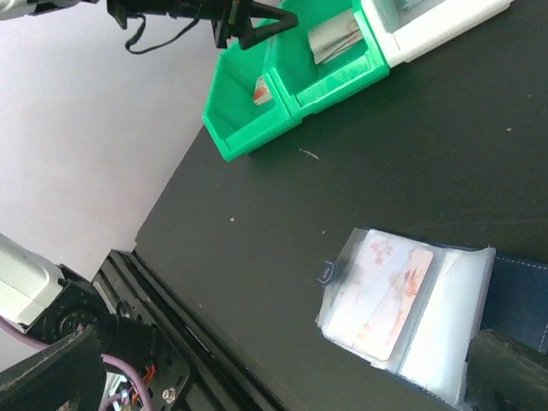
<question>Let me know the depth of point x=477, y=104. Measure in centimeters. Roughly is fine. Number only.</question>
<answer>33</answer>
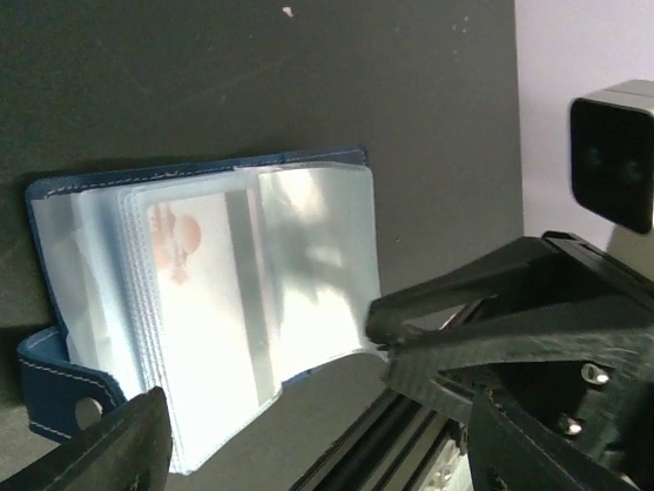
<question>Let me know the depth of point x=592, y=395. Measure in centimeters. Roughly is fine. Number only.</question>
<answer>15</answer>
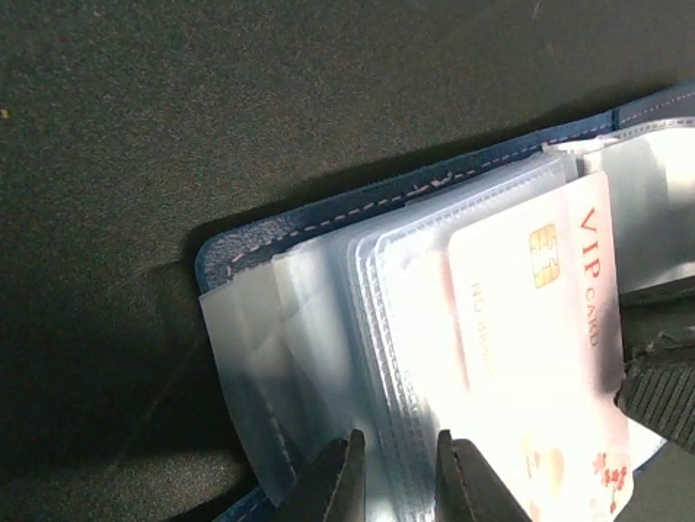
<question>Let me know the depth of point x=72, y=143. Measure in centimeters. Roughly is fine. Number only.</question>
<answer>8</answer>
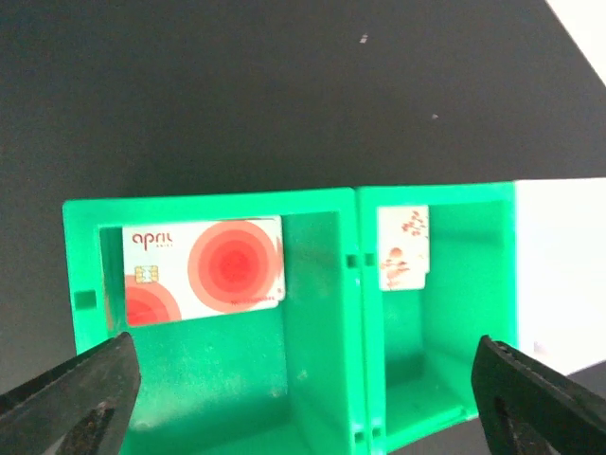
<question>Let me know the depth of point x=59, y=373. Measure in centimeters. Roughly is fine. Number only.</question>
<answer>7</answer>
